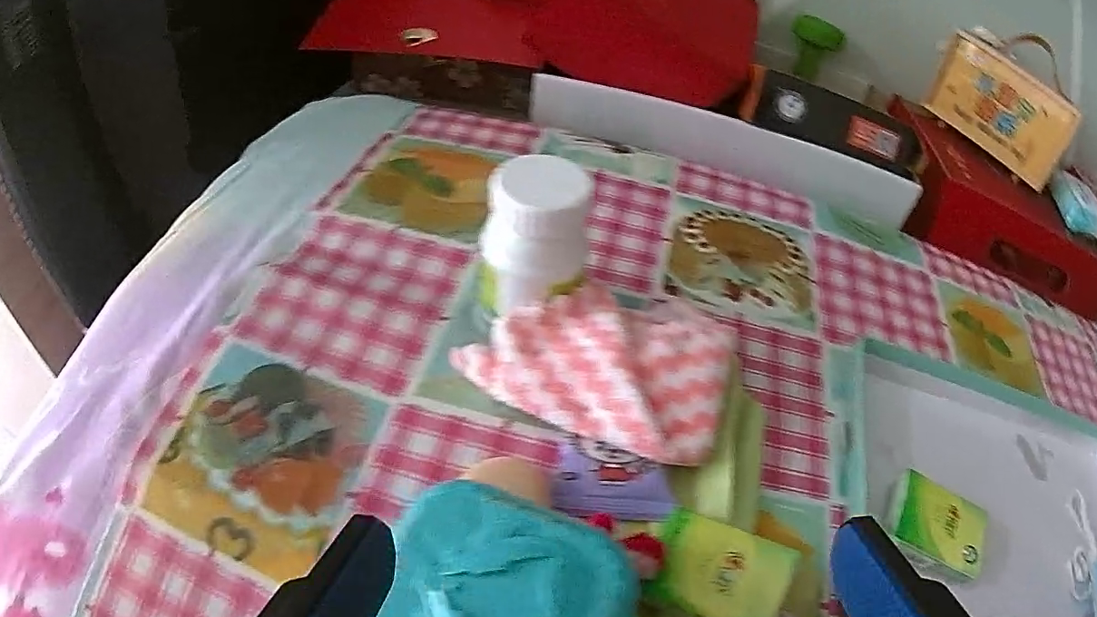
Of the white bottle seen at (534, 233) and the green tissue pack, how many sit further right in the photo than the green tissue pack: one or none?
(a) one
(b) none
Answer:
b
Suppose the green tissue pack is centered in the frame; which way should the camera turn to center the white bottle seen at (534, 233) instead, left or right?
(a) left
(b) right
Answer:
a
